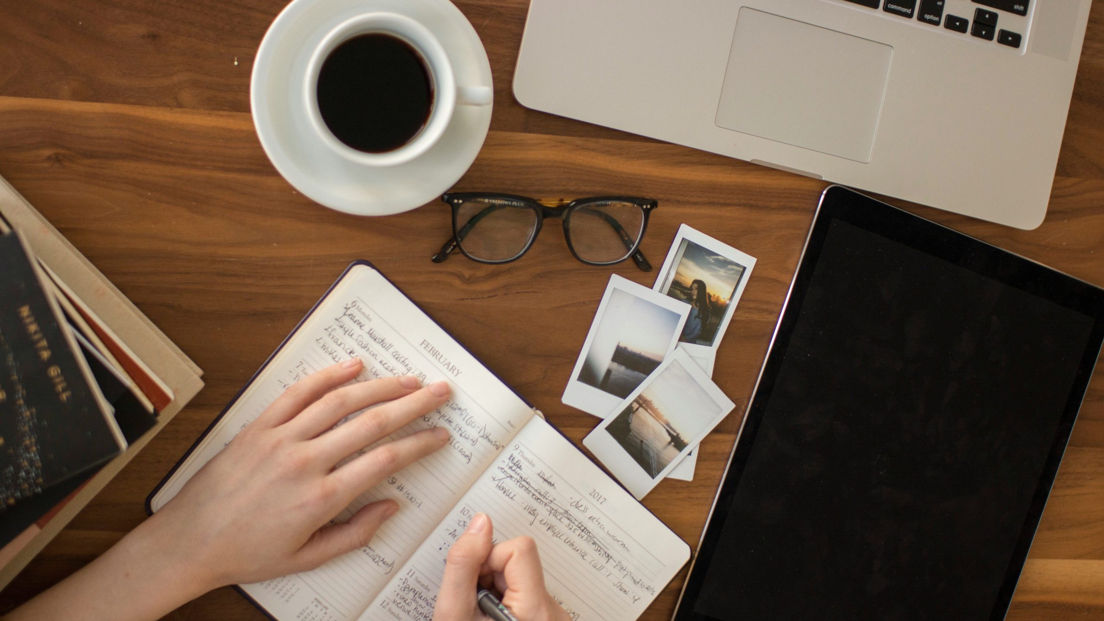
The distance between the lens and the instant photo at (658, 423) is 19.8 in.
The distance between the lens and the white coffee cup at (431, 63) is 15.8 in.
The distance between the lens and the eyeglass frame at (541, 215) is 18.8 in.
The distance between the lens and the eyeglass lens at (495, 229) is 19.1 in.
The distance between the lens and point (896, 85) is 19.4 in.
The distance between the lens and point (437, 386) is 18.4 in.
